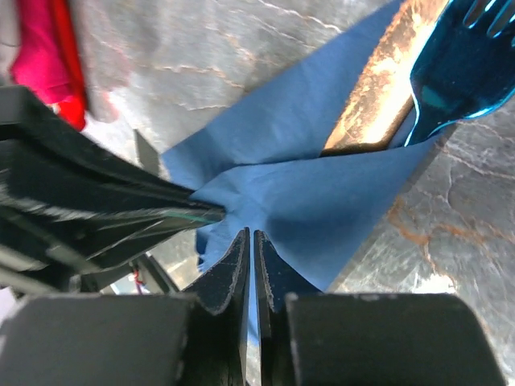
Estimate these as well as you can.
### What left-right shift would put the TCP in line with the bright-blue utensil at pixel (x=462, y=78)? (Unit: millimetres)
right 56 mm

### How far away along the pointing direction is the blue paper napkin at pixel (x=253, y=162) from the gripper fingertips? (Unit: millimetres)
36 mm

